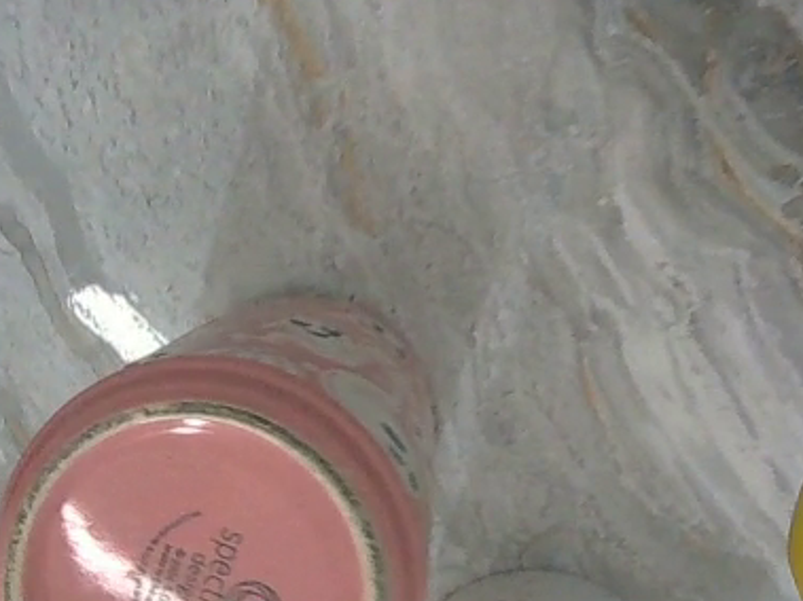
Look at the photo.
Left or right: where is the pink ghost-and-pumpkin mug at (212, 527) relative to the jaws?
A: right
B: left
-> B
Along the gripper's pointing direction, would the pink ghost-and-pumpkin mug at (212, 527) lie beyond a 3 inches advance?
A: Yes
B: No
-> B
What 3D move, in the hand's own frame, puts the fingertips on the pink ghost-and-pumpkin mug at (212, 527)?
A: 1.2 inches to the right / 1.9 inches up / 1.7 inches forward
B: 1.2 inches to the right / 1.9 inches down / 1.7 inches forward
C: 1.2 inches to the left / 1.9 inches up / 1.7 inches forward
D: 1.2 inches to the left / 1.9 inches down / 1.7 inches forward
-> D
